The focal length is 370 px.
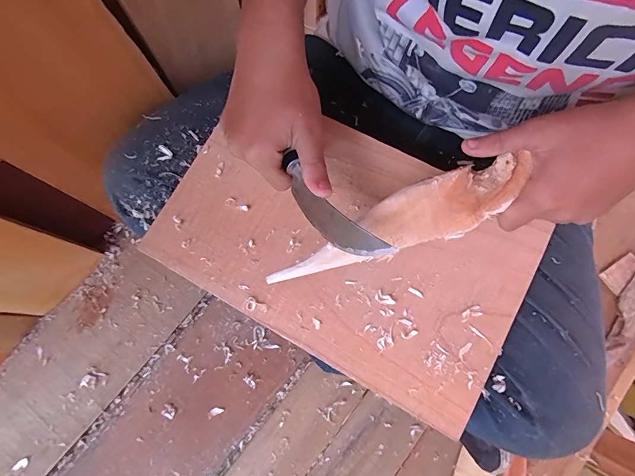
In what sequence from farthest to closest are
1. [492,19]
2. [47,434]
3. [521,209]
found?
[47,434] > [521,209] > [492,19]

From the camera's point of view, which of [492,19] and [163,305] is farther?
[163,305]

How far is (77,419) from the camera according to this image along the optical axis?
1.679 feet

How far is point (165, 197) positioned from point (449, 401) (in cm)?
32.9

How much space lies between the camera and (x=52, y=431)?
0.506 metres

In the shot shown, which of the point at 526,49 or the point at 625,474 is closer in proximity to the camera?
the point at 526,49

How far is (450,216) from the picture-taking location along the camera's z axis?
0.296 meters

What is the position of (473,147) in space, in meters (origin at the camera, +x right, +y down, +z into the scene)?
(0.124, -0.072, 0.297)

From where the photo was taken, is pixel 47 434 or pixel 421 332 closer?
pixel 421 332

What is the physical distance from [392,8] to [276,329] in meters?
0.302

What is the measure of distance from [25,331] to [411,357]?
0.533 m

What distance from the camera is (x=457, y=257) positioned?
335mm

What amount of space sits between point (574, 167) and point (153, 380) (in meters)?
0.549

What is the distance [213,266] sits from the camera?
0.347m

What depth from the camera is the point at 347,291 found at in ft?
1.099

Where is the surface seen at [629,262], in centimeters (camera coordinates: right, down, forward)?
(46.3, 3.7, 55.6)

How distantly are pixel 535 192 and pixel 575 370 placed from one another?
0.159 meters

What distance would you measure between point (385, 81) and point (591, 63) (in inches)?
7.10

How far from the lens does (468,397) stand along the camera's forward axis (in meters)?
0.309

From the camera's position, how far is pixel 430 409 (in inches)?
12.20

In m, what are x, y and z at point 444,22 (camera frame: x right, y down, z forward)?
(0.095, -0.163, 0.282)

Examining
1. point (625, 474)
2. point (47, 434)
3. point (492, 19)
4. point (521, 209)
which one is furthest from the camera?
point (47, 434)

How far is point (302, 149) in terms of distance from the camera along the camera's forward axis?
0.285 m
